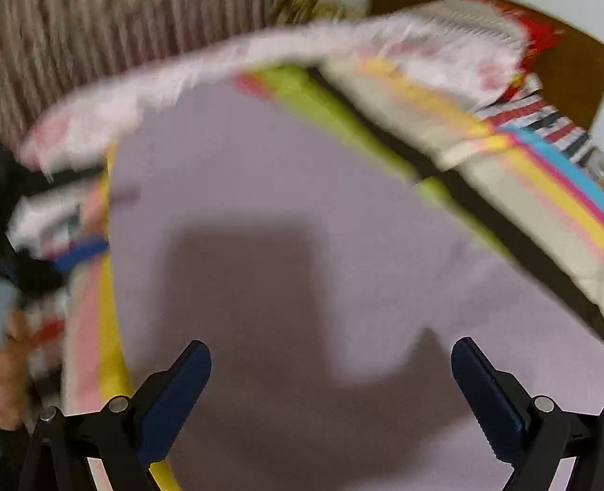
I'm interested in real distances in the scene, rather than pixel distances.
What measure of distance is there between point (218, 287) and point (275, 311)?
0.036 m

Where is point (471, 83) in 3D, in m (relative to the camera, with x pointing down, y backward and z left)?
(-0.502, -0.672, -0.494)

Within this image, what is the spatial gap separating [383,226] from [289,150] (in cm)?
10.3

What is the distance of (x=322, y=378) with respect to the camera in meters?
0.121

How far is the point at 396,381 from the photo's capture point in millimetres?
113

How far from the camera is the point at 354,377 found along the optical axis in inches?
4.67

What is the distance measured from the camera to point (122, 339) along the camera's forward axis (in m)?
0.139

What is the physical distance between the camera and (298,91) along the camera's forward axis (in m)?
0.292

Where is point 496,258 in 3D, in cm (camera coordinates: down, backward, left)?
(0.6, -14.8, -11.6)

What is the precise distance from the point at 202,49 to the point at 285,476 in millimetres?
1912

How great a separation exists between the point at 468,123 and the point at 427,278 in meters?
0.253

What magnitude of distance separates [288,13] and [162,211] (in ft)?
6.162

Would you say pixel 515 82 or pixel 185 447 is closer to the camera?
pixel 185 447

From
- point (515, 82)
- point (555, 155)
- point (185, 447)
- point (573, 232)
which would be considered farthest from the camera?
point (515, 82)

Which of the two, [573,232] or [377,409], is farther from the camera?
[573,232]

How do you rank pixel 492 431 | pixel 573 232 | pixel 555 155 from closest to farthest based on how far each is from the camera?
pixel 492 431
pixel 573 232
pixel 555 155

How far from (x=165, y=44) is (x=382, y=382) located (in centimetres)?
185.0

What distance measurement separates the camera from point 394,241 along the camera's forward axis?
15.8 cm

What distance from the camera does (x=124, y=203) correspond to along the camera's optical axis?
0.214 metres

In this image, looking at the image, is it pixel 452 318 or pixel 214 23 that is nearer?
pixel 452 318

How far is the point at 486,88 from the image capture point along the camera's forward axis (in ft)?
2.222

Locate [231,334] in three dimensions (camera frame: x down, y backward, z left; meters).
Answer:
(0.043, -0.137, 0.035)

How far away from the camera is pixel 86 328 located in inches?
6.11
